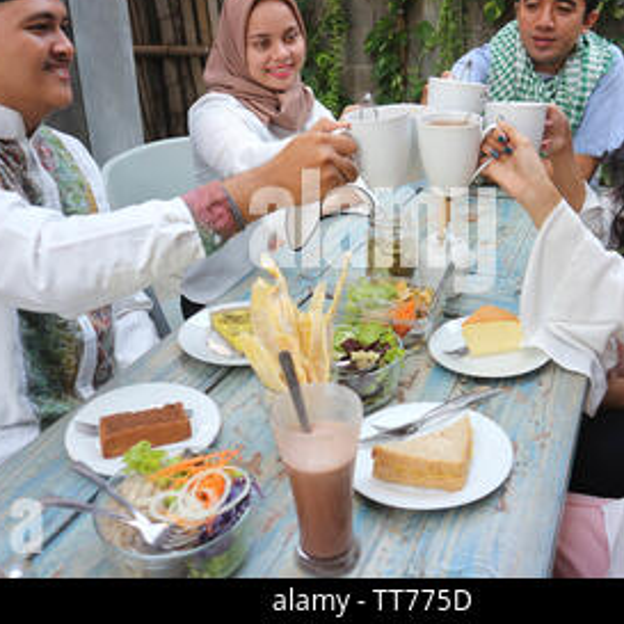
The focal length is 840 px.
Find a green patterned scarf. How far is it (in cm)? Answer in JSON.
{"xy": [35, 328], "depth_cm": 115.3}
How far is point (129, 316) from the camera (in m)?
1.397
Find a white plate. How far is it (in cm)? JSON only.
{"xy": [142, 403], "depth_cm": 95.7}
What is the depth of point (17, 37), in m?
1.130
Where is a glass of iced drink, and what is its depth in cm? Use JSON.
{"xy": [321, 472], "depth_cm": 72.2}
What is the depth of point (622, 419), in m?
1.332
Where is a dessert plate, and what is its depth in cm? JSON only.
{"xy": [435, 499], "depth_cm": 80.9}
